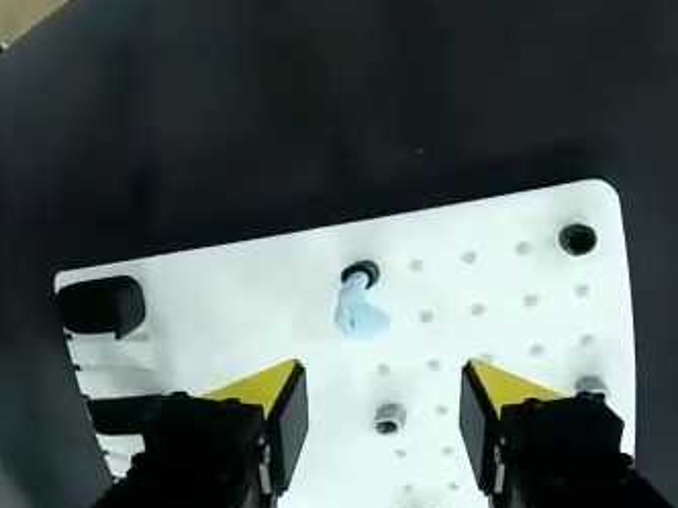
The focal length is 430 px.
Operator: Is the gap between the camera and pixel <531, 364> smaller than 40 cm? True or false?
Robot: True.
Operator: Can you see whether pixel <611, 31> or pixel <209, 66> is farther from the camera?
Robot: Pixel <209, 66>.
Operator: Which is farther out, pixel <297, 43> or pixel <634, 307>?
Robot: Pixel <297, 43>.
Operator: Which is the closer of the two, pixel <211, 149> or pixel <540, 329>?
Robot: Pixel <540, 329>.
